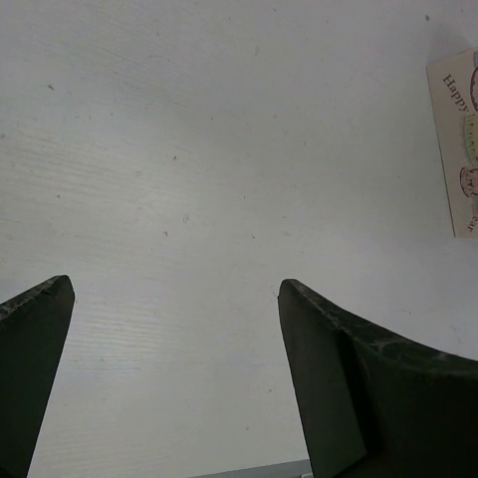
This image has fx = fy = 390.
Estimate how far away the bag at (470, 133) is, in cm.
43.8
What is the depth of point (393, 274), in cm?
42.8
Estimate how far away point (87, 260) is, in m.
0.261
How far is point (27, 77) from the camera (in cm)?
23.6
